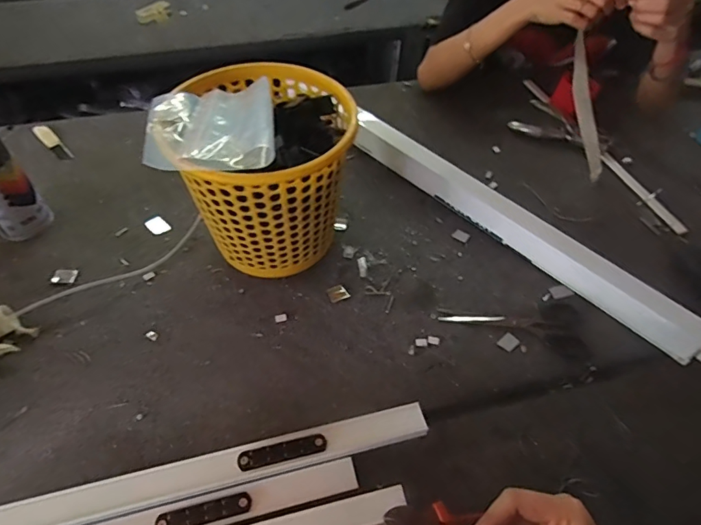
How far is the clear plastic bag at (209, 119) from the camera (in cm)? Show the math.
Edge pixels: (146, 124), (274, 124)
Physical span across the view ≈ 12.9 cm
Apparent span = 274 - 146 = 128 px
Focal length ≈ 460 px
Depth = focal length · physical span / apparent span = 460 · 12.9 / 128 = 46.4 cm
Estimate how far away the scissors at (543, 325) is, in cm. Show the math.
Edge pixels: (438, 311), (590, 357)
Physical span across the view ≈ 18.8 cm
Apparent span = √((590 - 438)² + (357 - 311)²) = 159 px
Depth = focal length · physical span / apparent span = 460 · 18.8 / 159 = 54.4 cm
